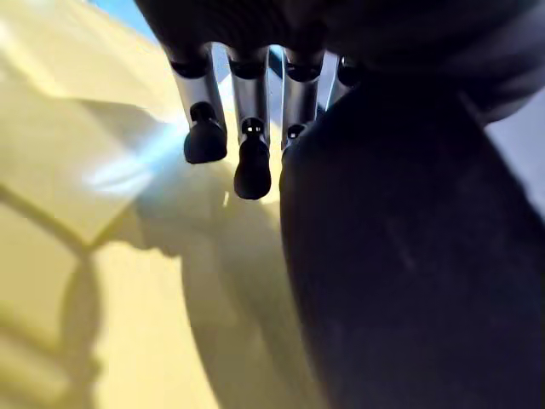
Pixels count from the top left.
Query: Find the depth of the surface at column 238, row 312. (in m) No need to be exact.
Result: 0.10
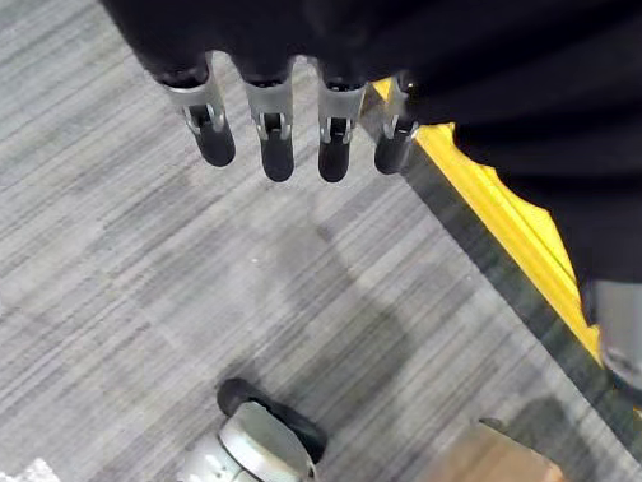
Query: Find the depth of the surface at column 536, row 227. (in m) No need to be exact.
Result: 0.47
